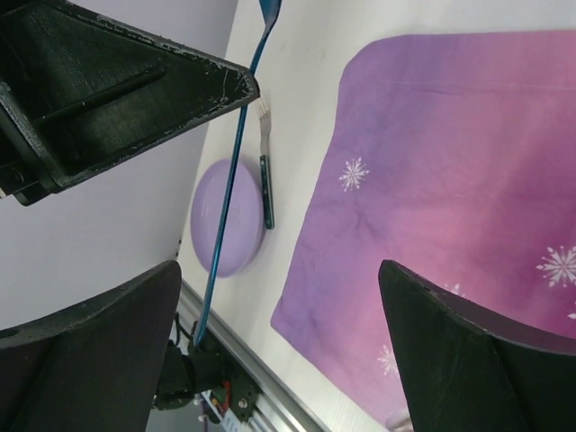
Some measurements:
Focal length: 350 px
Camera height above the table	35.4 cm.
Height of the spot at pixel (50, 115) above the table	33.2 cm.
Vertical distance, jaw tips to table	25.2 cm.
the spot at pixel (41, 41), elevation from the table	33.5 cm.
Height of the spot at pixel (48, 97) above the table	33.2 cm.
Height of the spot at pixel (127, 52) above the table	31.1 cm.
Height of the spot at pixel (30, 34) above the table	33.8 cm.
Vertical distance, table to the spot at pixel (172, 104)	29.5 cm.
